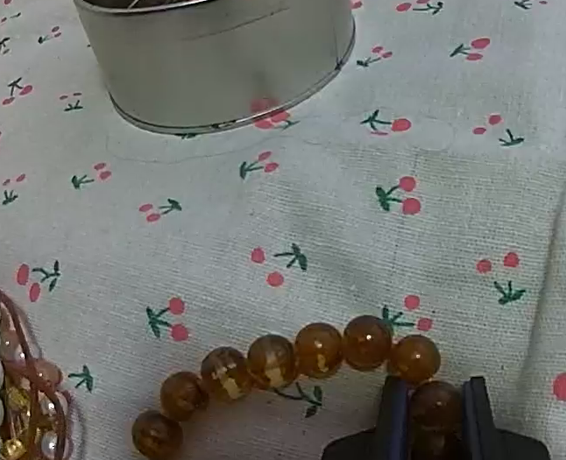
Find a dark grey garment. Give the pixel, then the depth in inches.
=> dark grey garment not visible
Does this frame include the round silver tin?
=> yes
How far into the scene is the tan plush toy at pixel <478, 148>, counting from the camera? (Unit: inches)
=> not in view
